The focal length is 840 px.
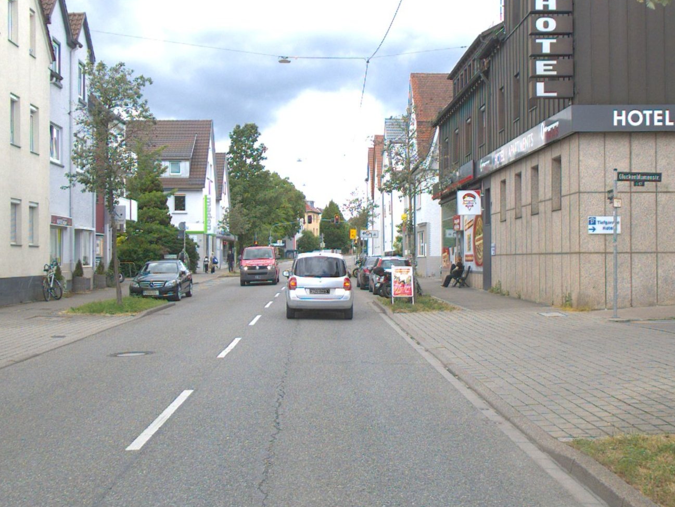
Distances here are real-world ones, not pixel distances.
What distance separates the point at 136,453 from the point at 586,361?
287 inches

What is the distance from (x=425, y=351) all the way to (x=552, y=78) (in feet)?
31.7

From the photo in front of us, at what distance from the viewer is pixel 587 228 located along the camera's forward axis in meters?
20.7

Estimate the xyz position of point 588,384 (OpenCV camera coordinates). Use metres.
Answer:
(2.94, 1.46, 9.85)

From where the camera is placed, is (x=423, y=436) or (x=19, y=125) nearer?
(x=423, y=436)

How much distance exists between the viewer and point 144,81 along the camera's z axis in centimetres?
2448

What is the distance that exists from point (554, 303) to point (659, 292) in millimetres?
3051

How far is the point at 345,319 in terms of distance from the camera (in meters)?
21.0

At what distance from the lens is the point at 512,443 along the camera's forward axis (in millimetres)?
7248

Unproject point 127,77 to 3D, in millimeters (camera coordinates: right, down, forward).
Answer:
(-6319, -5031, 25214)

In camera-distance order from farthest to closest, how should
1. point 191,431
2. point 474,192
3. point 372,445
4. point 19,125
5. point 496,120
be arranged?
point 474,192 → point 496,120 → point 19,125 → point 191,431 → point 372,445

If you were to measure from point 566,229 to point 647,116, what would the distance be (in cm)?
332

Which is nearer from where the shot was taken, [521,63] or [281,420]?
[281,420]

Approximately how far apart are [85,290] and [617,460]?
28.9 metres

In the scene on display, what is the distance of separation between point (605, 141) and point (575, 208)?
1712 millimetres

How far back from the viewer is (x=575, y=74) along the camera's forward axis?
68.4 feet

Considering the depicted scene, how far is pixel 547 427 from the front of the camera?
25.3ft

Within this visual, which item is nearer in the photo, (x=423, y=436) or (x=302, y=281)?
(x=423, y=436)

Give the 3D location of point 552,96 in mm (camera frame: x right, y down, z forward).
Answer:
(5321, -3707, 20799)

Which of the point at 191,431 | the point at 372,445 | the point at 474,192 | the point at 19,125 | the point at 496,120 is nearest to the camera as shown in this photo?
the point at 372,445

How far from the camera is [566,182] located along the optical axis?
21716 millimetres

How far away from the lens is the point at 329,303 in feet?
65.0

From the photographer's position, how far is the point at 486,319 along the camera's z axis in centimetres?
1977
